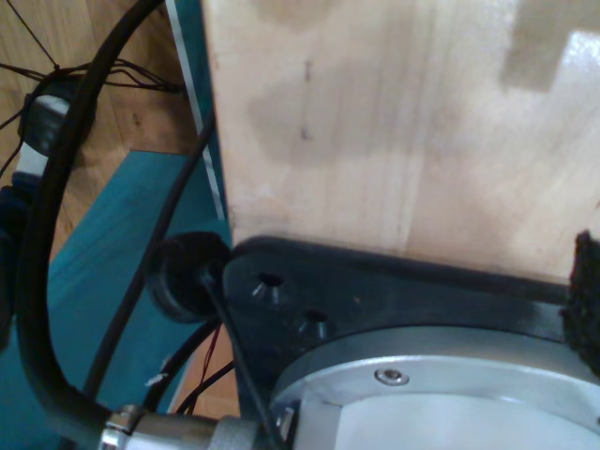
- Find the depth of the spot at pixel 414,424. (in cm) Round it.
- 14cm
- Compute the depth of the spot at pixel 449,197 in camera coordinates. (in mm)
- 114mm
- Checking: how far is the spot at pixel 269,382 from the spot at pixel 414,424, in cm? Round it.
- 5cm
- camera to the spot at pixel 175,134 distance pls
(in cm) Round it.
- 108cm
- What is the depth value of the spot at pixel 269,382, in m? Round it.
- 0.16m
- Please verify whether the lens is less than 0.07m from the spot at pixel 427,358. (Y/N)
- N
